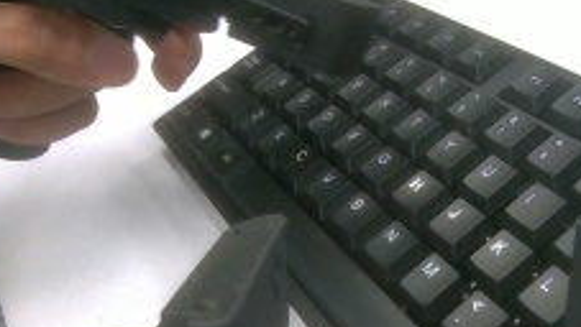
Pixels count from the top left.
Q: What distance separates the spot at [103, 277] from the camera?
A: about 242 mm
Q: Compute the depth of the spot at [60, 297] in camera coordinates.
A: about 244 mm
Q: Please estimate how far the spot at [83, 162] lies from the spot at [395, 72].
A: about 174 mm
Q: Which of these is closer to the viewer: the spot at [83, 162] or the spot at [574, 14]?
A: the spot at [574, 14]
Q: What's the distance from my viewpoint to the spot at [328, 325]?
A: about 165 mm
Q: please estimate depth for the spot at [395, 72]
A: about 224 mm
